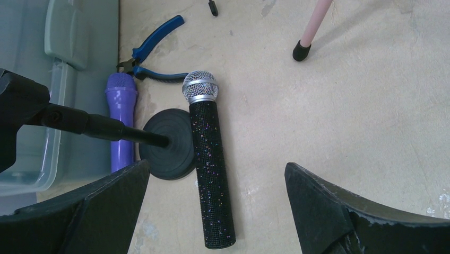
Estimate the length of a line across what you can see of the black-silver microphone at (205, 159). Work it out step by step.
Real size ≈ 3.7 cm
Edge pixels: (195, 161), (224, 157)
Size in the image = √((224 − 195)² + (161 − 157)²) = 29 px
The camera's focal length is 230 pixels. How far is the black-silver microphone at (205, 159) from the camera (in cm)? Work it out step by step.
Distance = focal length × real size ÷ size in the image = 230 × 3.7 ÷ 29 = 29.3 cm
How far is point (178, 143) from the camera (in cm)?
33.1
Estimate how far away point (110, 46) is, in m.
0.406
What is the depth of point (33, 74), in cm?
28.2
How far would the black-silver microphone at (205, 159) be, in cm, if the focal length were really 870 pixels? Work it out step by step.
Distance = focal length × real size ÷ size in the image = 870 × 3.7 ÷ 29 = 111.0 cm
